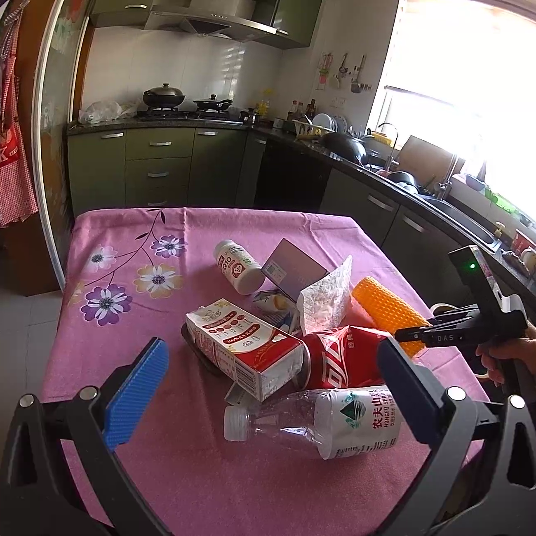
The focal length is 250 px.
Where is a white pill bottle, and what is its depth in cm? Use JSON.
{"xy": [233, 261], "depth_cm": 33.8}
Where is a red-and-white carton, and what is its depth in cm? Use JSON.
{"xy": [261, 358], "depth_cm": 18.8}
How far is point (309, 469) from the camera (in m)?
0.178
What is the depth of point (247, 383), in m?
0.189
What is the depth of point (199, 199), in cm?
177.7
